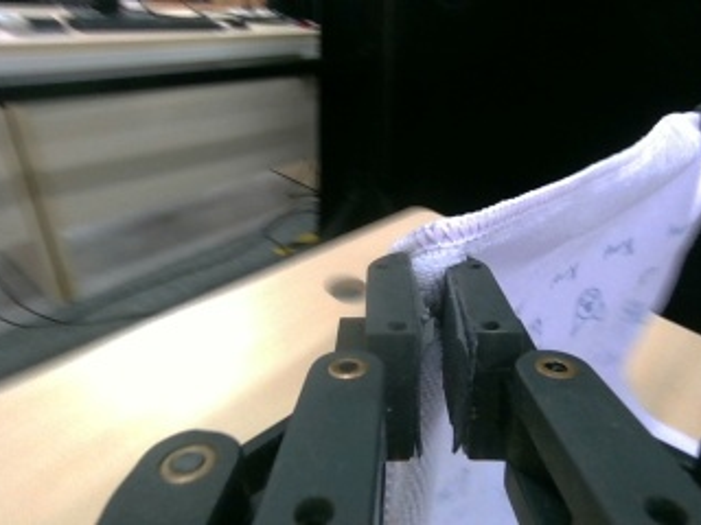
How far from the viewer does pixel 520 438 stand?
6.8 centimetres

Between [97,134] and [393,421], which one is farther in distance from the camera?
[97,134]

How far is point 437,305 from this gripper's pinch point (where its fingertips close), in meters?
0.010

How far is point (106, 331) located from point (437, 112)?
113.0 cm

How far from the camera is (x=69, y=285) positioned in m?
1.486

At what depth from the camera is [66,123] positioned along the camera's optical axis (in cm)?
129.8

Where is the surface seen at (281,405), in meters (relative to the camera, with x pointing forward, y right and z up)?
(0.410, -0.058, -0.123)

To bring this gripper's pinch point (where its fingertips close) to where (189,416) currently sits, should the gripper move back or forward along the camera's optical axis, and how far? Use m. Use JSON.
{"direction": "forward", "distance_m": 0.283}

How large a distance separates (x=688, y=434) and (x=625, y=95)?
0.817 meters

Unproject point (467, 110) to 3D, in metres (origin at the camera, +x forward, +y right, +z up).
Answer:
(1.254, 0.315, 0.407)

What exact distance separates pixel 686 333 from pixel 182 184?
151.7 centimetres

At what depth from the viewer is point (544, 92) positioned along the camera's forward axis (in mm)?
1097

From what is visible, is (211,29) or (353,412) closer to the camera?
(353,412)

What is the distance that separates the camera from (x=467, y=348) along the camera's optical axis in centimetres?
7.8

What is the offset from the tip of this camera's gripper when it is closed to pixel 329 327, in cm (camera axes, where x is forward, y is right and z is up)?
(38.4, -3.7, -6.0)

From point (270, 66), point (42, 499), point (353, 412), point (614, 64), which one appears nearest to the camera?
point (353, 412)

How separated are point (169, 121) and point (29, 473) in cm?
135.3

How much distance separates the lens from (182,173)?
1.634 metres

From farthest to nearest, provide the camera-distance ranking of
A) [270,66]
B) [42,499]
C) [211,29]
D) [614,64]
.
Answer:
[211,29]
[270,66]
[614,64]
[42,499]

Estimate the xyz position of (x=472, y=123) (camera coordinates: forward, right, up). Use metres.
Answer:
(1.259, 0.328, 0.374)

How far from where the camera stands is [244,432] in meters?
0.386

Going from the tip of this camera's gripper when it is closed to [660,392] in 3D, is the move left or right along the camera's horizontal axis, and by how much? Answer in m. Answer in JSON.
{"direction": "right", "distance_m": 0.288}

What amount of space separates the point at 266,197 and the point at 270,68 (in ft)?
3.430

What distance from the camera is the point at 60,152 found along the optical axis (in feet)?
4.312

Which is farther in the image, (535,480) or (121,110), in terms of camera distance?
(121,110)

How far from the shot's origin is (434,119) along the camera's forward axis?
1.334 metres

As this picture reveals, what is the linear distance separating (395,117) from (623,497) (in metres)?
1.462
